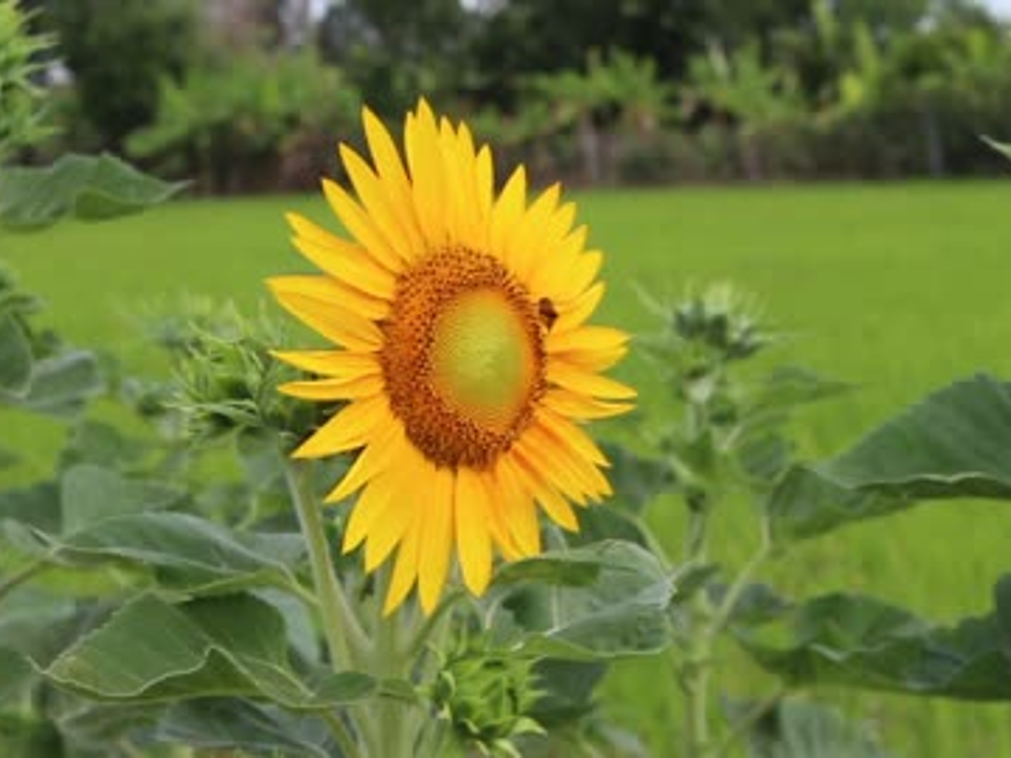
Tell me how far into the scene the sunflower center disc at pixel (461, 357) sits, measured from the camera. 100 cm
Which is the far one, the large green leaf at pixel (961, 649) or the sunflower at pixel (450, 355)? the large green leaf
Work out how far pixel (411, 214) is from the camera's viewpoint. 101 cm
Estimate depth: pixel (183, 621). 109 cm
what depth is pixel (897, 453) at 127 cm
depth from camera for pixel (380, 489) 100 cm
Please give distance of the sunflower center disc at pixel (461, 357) from the large green leaf at pixel (961, 649). 42 cm
